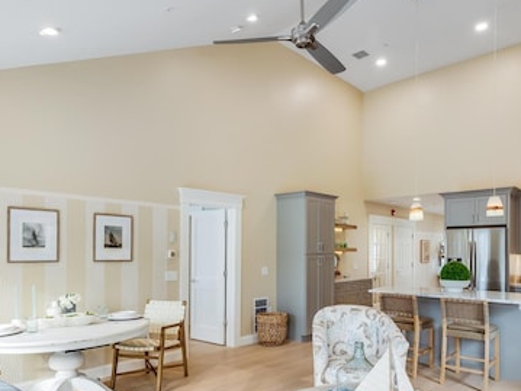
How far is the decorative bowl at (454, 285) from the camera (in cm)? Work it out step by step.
Edge pixels: (439, 282), (470, 283)
Physical size ≈ 34.8 cm
Size in pixels = √((470 − 439)² + (283 − 282)²) = 31 px
Focal length ≈ 410 px
Depth = focal length × physical size ÷ size in pixels = 410 × 34.8 ÷ 31 = 460.3 cm
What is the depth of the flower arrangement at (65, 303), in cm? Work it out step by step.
Edge pixels: (47, 306), (79, 302)
Physical size ≈ 29.1 cm
Size in pixels = √((79 − 47)² + (306 − 302)²) = 32 px
Depth = focal length × physical size ÷ size in pixels = 410 × 29.1 ÷ 32 = 372.8 cm
